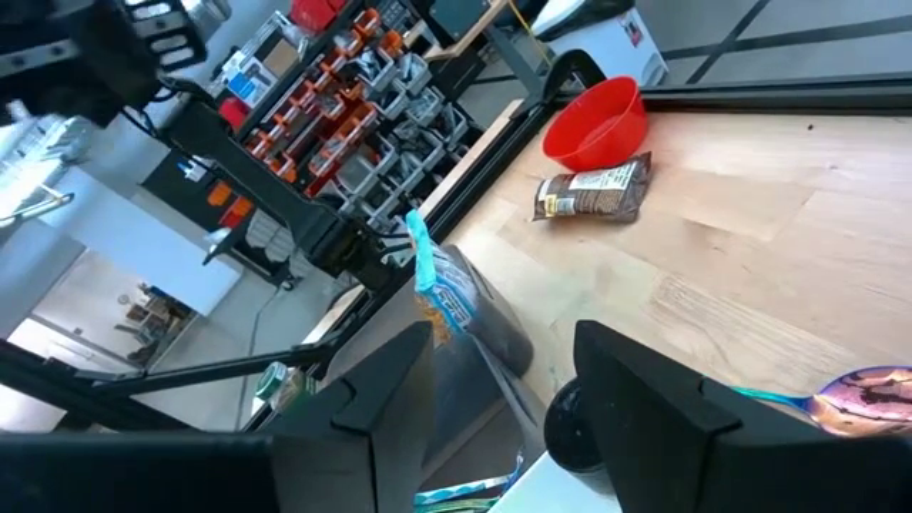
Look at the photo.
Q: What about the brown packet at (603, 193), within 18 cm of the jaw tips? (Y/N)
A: N
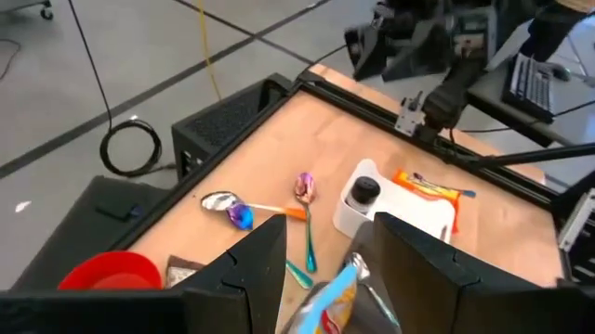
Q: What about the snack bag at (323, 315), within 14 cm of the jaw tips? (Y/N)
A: N
